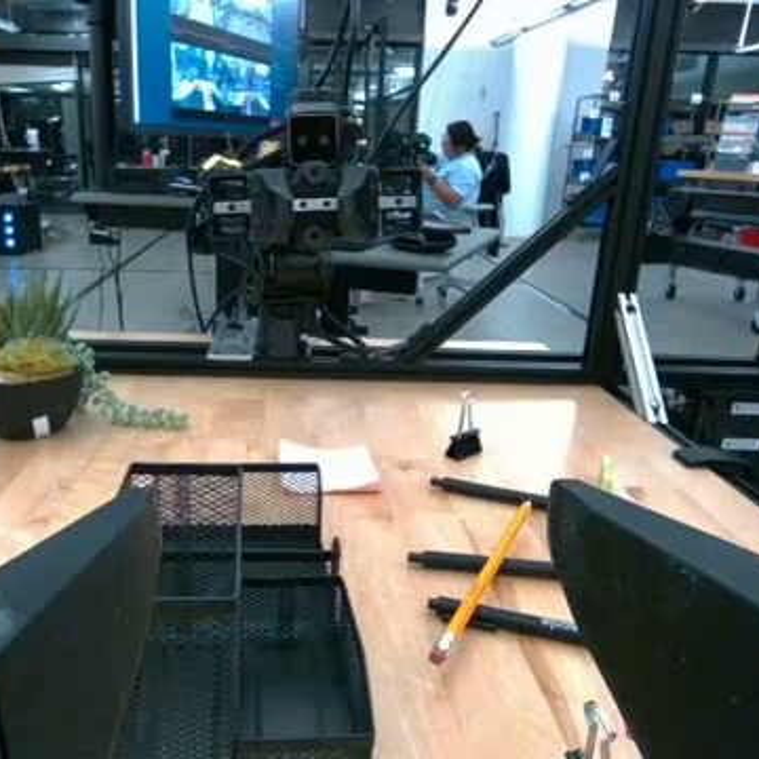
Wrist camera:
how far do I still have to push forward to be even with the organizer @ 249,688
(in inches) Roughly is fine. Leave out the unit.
6
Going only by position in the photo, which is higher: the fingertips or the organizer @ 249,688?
the fingertips
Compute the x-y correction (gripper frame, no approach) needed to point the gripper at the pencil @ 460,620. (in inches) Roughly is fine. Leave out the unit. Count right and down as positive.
(3, 7)
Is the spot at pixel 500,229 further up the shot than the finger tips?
yes
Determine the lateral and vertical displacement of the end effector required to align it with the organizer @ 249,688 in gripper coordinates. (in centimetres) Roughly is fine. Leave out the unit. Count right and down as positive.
(-3, 19)
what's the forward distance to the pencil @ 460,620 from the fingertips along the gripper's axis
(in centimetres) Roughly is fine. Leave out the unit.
20
